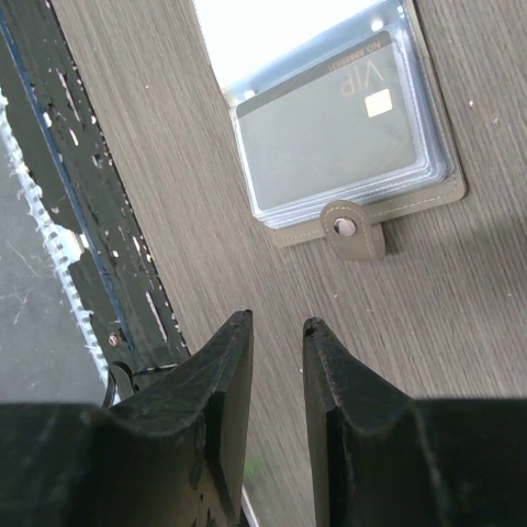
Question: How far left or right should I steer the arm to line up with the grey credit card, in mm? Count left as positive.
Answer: -22

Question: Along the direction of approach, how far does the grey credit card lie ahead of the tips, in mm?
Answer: 96

